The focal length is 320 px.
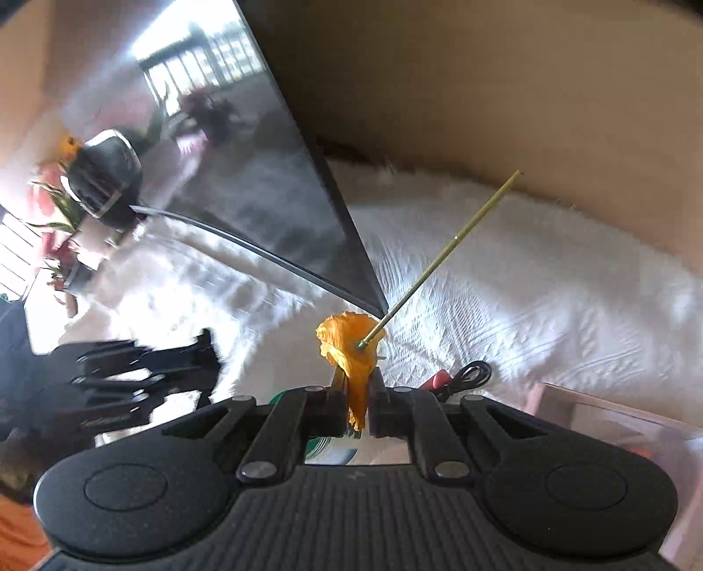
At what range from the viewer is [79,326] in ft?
2.016

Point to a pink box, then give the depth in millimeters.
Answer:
(615,417), 193 millimeters

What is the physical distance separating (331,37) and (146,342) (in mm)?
585

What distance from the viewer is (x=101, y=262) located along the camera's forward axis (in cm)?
70.6

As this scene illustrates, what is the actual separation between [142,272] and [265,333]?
39.1cm

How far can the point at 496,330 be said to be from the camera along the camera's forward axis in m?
0.289

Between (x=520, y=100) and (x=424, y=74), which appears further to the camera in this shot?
(x=424, y=74)

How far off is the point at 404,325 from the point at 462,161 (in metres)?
0.181

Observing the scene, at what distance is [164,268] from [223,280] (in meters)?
0.173

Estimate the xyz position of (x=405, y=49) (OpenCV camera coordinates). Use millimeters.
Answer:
(35, -176, 183)

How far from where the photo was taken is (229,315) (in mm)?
424

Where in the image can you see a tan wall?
(527, 110)

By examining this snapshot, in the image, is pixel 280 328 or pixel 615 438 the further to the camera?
pixel 280 328

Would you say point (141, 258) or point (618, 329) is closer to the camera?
point (618, 329)

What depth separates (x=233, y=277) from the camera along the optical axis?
46.6cm

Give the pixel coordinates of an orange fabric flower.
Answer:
(352, 347)

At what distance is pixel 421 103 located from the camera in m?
0.224

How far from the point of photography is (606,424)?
0.200m

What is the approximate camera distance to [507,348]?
28.6cm

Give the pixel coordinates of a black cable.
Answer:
(470, 374)

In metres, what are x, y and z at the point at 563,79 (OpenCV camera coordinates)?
(0.127, -0.133, 0.137)
